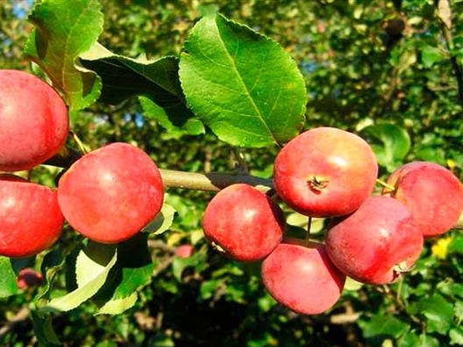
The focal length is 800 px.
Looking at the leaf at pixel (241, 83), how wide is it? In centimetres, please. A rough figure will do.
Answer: 5 cm.
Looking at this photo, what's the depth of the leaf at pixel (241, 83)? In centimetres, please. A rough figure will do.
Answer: 35 cm.
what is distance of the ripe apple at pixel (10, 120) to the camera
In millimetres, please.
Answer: 315 mm.
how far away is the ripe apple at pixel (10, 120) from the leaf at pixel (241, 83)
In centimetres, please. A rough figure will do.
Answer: 10 cm.
